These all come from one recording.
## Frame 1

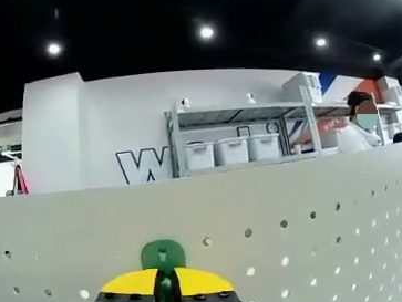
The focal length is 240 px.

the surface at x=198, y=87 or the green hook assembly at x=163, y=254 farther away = the surface at x=198, y=87
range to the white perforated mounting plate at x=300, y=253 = 5.5 inches
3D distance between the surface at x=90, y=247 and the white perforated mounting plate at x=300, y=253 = 5.3 inches
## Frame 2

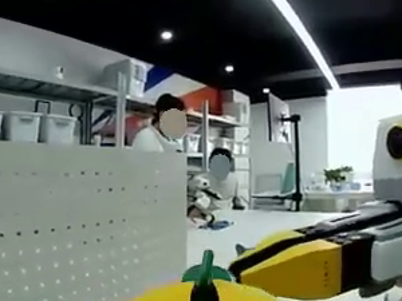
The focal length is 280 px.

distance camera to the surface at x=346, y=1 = 110.8 inches
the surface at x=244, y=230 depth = 56.0 inches
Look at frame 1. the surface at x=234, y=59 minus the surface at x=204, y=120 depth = 25.3 inches
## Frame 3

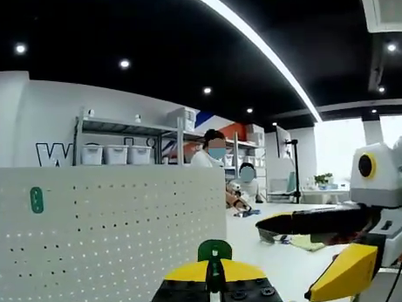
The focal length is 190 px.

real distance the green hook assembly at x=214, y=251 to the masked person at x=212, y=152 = 68.4 inches
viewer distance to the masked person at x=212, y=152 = 72.6 inches
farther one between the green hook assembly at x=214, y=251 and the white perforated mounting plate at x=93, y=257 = the white perforated mounting plate
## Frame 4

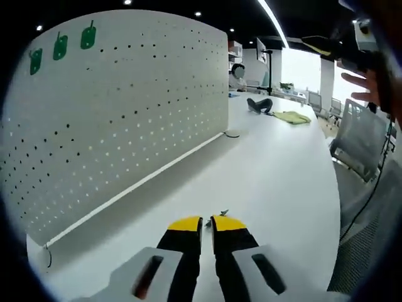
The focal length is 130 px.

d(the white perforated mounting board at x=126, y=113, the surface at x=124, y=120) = 0.4 inches
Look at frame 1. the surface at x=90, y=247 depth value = 4.5 inches
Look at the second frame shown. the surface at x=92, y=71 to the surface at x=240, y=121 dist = 109.8 inches
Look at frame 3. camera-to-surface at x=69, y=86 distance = 86.1 inches
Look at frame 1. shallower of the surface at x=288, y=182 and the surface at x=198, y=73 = the surface at x=288, y=182
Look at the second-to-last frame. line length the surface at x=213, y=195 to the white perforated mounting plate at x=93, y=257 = 14.2 inches
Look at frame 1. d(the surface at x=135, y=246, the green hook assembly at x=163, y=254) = 0.6 inches
